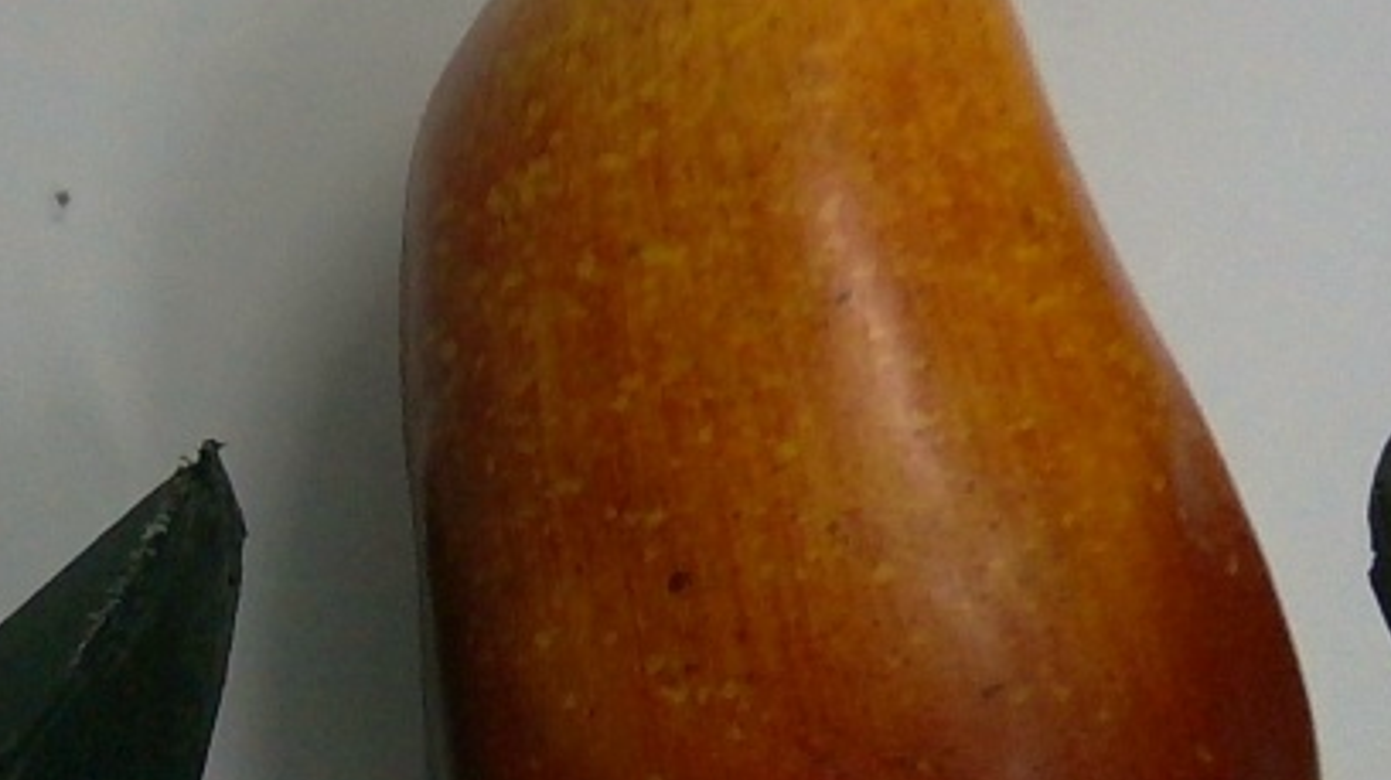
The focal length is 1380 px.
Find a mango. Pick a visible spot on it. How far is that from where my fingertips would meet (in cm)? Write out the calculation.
Where the fingertips would meet: at (792, 523), depth: about 10.0 cm
Mango: at (833, 492), depth: about 7.7 cm
Forward = object depth - fingertip depth = 7.7 - 10.0 = -2.3 cm
Right of the fingertips: about 0.0 cm
Down from the fingertips: about -0.7 cm
Total distance = sqrt(forward^2 + right^2 + down^2) = sqrt((-2.3)^2 + 0.0^2 + (-0.7)^2) = 2.4 cm
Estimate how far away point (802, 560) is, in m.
0.08
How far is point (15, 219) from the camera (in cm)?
13.1
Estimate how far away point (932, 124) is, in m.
0.09
